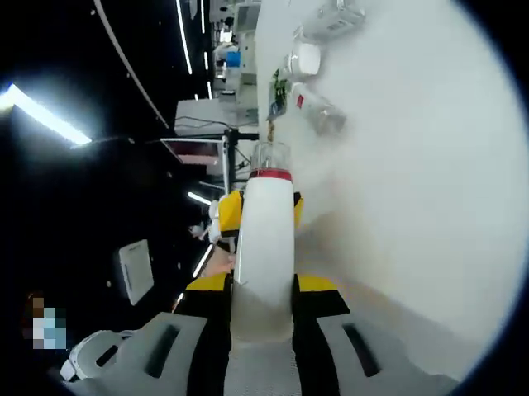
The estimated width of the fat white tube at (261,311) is 33 millimetres.
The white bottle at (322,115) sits 129 millimetres from the camera.
